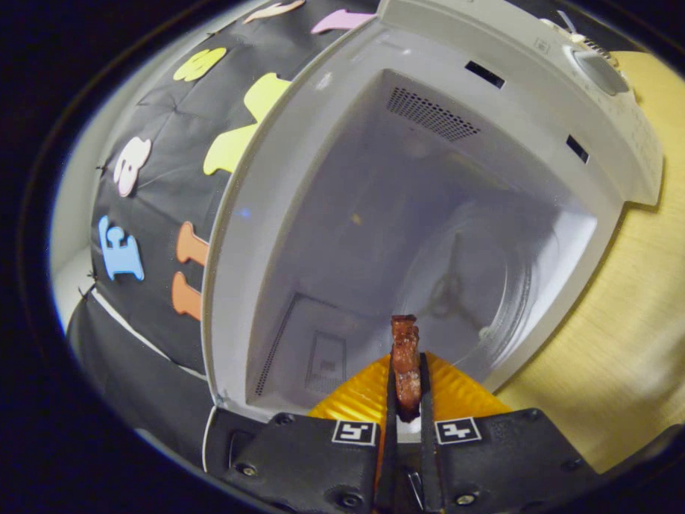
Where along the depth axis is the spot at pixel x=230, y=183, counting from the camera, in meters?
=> 0.095 meters
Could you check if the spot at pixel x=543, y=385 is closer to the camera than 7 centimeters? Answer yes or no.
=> no
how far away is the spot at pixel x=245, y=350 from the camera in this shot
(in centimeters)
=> 13.0 centimeters
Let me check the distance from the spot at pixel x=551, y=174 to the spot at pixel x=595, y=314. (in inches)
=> 5.3 inches
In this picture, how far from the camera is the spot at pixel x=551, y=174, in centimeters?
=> 9.8 centimeters
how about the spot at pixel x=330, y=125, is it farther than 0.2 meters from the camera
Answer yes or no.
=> no
